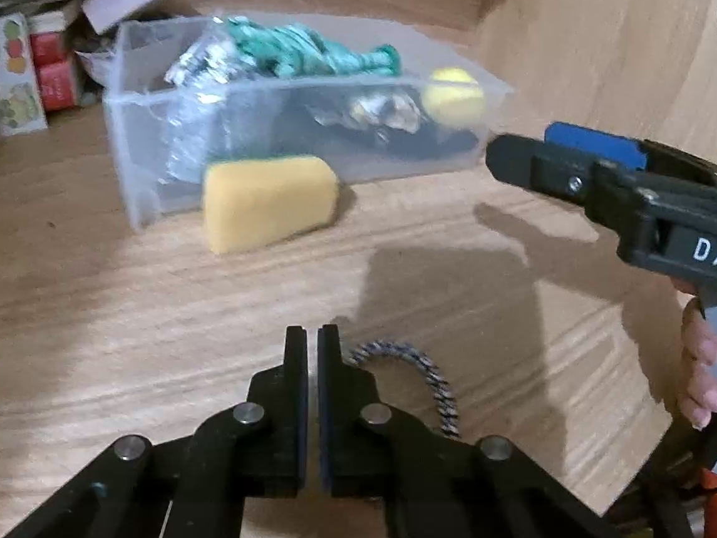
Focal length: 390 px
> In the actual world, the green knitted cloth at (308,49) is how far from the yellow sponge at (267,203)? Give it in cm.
8.1
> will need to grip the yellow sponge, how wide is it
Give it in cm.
4.2
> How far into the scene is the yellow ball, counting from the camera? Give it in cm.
21.7
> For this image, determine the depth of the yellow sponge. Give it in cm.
17.8
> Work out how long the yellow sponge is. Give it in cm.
6.9
